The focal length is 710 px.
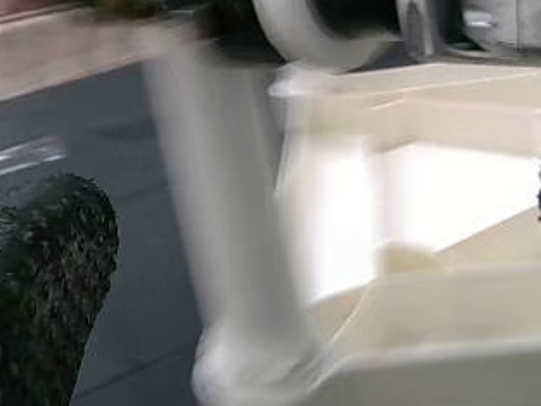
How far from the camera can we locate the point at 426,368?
27.2 centimetres

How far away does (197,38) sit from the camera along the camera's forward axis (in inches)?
8.20

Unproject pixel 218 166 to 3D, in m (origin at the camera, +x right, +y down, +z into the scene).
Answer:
(-0.017, -0.013, 0.238)

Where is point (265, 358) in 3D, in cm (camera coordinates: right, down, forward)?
(-0.2, 5.7, 26.9)

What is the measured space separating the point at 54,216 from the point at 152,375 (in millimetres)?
262

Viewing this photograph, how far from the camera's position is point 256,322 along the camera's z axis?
265 mm

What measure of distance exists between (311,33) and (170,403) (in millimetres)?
197

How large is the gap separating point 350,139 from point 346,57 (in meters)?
0.292

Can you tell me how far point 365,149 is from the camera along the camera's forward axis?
466mm

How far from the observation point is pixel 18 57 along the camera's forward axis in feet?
3.973

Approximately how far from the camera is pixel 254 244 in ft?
0.831

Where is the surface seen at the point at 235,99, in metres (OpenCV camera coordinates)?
(-0.011, -0.034, 0.227)

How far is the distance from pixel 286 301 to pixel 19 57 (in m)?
1.084

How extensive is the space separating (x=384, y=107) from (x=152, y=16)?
30.7cm

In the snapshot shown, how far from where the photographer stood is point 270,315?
0.264 meters

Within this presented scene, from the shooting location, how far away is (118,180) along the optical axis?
52.9cm

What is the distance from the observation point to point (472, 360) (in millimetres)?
268
